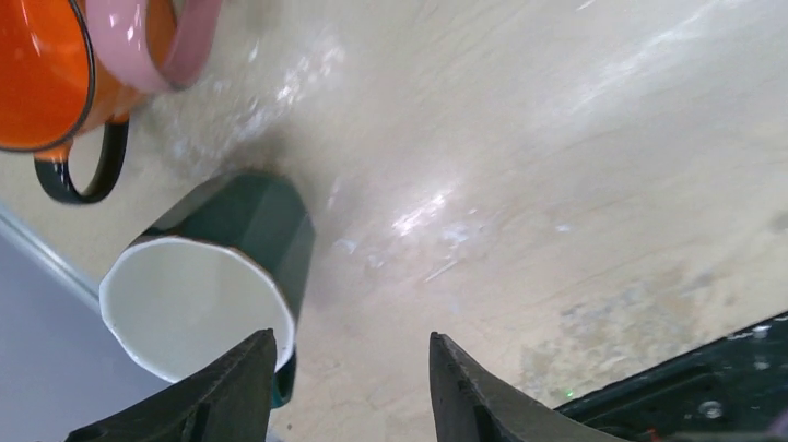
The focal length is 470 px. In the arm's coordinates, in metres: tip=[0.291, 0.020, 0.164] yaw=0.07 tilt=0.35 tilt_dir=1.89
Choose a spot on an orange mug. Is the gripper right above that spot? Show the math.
Orange mug: pixel (6, 66)
Spot straight below the gripper: (385, 184)
Gap right in the picture ≈ -0.160 m
Gap up in the picture ≈ 0.071 m
Picture right, in the arm's axes = (cos(yaw), sin(yaw)) = (cos(0.07), sin(0.07)) = (0.998, 0.070)
Picture up, in the arm's axes = (-sin(yaw), cos(yaw)) = (-0.070, 0.998)
Move = gap right × picture right + gap up × picture up = -0.160 × (0.998, 0.070) + 0.071 × (-0.070, 0.998) = (-0.165, 0.060) m
Target = tip + move = (0.291, 0.020) + (-0.165, 0.060) = (0.126, 0.080) m
Distance to move = √((-0.165)² + 0.060²) = 0.176 m
Lined up (within 0.02 m)? 0.176 ≥ 0.02, so no
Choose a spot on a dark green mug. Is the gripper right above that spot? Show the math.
Dark green mug: pixel (201, 307)
Spot straight below the gripper: (385, 184)
Gap right in the picture ≈ -0.075 m
Gap up in the picture ≈ -0.024 m
Picture right, in the arm's axes = (cos(yaw), sin(yaw)) = (cos(0.07), sin(0.07)) = (0.998, 0.070)
Picture up, in the arm's axes = (-sin(yaw), cos(yaw)) = (-0.070, 0.998)
Move = gap right × picture right + gap up × picture up = -0.075 × (0.998, 0.070) + (-0.024) × (-0.070, 0.998) = (-0.073, -0.029) m
Target = tip + move = (0.291, 0.020) + (-0.073, -0.029) = (0.218, -0.009) m
Distance to move = √((-0.073)² + (-0.029)²) = 0.079 m
Lined up (within 0.02 m)? 0.079 ≥ 0.02, so no
